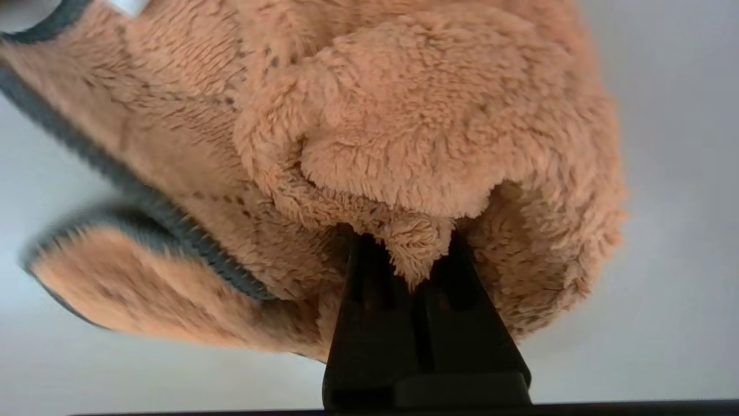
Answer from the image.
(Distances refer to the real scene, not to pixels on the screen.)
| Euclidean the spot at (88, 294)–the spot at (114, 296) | 1.2cm |
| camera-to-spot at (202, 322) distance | 16.0cm |
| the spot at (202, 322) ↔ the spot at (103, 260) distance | 4.9cm |
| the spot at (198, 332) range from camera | 16.1cm |
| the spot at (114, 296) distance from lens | 15.7cm |
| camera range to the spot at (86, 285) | 15.6cm |
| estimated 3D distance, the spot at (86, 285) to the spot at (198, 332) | 5.1cm |
